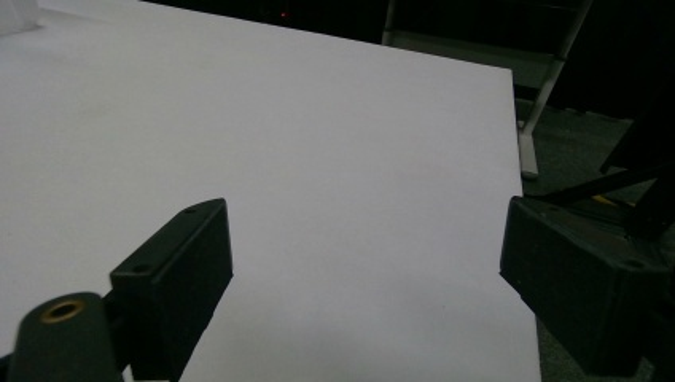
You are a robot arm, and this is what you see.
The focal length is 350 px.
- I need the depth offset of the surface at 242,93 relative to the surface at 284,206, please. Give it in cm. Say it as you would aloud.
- eleven centimetres
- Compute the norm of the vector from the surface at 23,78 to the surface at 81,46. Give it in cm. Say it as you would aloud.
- nine centimetres
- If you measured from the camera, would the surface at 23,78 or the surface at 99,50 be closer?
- the surface at 23,78
